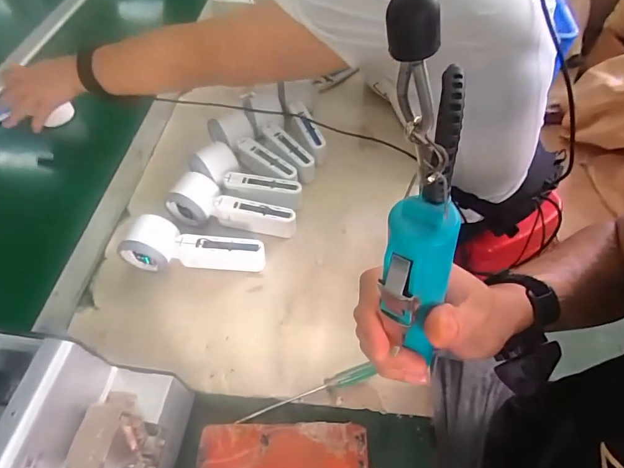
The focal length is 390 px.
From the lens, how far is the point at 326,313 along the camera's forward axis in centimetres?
43.0

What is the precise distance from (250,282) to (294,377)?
0.406ft

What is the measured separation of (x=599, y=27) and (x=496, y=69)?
1.555 meters

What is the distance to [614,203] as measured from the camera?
1264 mm

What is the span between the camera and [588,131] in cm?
139.8

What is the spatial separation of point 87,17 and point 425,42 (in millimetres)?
1433

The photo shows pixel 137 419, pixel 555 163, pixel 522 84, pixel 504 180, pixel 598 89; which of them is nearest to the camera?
pixel 137 419

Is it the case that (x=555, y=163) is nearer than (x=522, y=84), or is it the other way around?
(x=522, y=84)

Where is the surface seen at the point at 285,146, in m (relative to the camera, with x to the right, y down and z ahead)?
(-0.036, -0.122, 0.538)

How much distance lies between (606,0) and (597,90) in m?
0.508

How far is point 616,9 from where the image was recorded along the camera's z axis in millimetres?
1495

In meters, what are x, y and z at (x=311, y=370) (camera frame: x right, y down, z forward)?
(-0.001, 0.141, 0.403)

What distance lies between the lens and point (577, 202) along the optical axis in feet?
4.375

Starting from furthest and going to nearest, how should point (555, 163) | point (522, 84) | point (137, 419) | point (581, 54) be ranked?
point (581, 54), point (555, 163), point (522, 84), point (137, 419)

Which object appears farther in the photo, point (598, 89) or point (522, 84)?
point (598, 89)

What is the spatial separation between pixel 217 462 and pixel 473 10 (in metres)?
0.534

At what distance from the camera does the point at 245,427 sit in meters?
0.344

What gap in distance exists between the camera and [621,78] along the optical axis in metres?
1.328

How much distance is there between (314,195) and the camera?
0.534m

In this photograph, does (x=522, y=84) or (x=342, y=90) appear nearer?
(x=522, y=84)

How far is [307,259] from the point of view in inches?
18.83

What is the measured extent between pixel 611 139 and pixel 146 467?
163.7 centimetres

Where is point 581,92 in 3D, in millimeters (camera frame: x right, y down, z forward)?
(987, -521, 1420)
